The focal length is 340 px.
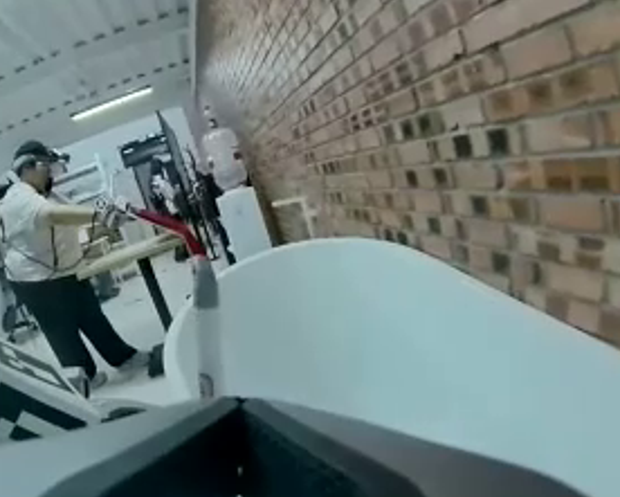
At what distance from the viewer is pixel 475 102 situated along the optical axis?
57.4cm

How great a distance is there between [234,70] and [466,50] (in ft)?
6.187

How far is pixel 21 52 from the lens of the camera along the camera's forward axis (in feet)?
7.649

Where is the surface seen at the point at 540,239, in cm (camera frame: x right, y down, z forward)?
(40.3, -1.3, 55.8)

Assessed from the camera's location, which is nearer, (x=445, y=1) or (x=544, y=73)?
(x=544, y=73)

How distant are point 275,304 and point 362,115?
23.60 inches

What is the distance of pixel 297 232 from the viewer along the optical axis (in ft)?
6.960

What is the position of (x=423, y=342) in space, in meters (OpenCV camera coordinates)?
(0.277, 0.226, 0.814)

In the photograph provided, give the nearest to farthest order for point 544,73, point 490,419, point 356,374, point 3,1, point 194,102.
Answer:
point 544,73, point 490,419, point 356,374, point 3,1, point 194,102

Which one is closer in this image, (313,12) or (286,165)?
(313,12)

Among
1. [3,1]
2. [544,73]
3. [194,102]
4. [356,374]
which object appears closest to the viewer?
[544,73]

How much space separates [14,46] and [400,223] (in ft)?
12.292

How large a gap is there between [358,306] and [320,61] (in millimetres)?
772

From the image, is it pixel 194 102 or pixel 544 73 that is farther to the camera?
pixel 194 102

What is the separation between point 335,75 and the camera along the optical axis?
0.973 m

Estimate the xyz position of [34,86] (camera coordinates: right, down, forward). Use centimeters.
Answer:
(-313.0, -190.7, 290.3)

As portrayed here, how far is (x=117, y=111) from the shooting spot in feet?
13.399

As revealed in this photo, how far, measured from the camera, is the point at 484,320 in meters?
0.691

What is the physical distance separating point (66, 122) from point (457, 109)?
16.872 feet

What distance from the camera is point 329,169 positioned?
4.287 feet

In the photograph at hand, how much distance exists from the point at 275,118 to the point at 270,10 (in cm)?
56.9

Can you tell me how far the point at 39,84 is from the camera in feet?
9.590

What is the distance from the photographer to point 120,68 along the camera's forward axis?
3.523 metres
